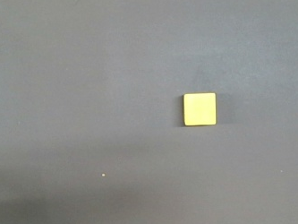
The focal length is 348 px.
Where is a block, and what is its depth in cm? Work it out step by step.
Location: (199, 108)
Edges: (183, 109), (217, 109)
Apparent size = 217 − 183 = 34 px
Real size ≈ 5.4 cm
Depth = focal length × real size ÷ apparent size = 348 × 5.4 ÷ 34 = 55.3 cm
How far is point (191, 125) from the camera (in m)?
0.561
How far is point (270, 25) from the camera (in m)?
0.569
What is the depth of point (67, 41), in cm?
57.9
